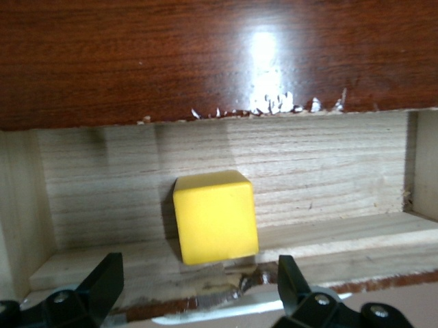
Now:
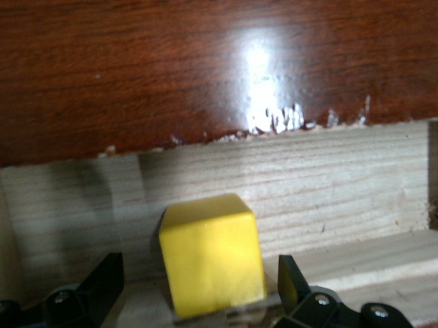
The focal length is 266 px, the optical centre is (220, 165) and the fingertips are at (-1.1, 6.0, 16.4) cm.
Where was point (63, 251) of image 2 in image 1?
[88, 211]
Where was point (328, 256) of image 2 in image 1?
[313, 228]
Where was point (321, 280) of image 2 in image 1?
[305, 245]
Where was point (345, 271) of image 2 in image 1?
[326, 239]
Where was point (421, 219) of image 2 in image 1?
[396, 203]
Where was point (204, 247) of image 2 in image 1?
[209, 208]
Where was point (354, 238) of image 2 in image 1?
[337, 216]
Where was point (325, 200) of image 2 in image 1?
[314, 181]
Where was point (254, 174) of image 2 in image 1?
[254, 155]
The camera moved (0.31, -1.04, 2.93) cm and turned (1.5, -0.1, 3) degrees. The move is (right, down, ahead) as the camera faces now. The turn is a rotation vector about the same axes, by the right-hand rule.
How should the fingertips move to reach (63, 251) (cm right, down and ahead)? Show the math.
In image 1: (88, 211)
Lens distortion: small
With the camera's turn undone = (88, 211) rotated by (-1.5, 0.1, -3) degrees = (91, 225)
Disparity in x = 91 - 63 = 28 px
Pixels from centre = 91 - 220 = -129 px
Depth = (focal length * move right - pixels from centre * move ahead) / disparity = (266 * 0.31 - (-129) * 2.93) / 28 = (82.46 - (-377.97)) / 28 = 460.43 / 28 = 16.4 cm
Right of the camera: about -9.8 cm
Down from the camera: about 5.4 cm
Offset = (right, down, depth) - fingertips = (-9.8, 5.4, 16.4) - (-1.1, 6.0, 16.4) = (-8.7, -0.6, 0.0) cm
If I closed now, would that point be between the fingertips? no
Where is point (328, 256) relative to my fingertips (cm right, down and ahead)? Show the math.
In image 1: (313, 228)
Lens distortion: small
With the camera's turn undone = (313, 228) rotated by (-1.5, 0.1, -3) degrees = (317, 230)
Disparity in y = 230 - 256 = -26 px
Pixels from centre = 230 - 165 = 65 px
Depth = (focal length * move down - pixels from centre * move ahead) / disparity = (266 * (-1.04) - 65 * 2.93) / (-26) = (-276.64 - 190.45) / (-26) = -467.09 / (-26) = 18.0 cm
Right of the camera: about 7.4 cm
Down from the camera: about 6.3 cm
Offset = (right, down, depth) - fingertips = (7.4, 6.3, 18.0) - (-1.1, 6.0, 16.4) = (8.5, 0.3, 1.6) cm
If I closed now, would that point be between the fingertips? no
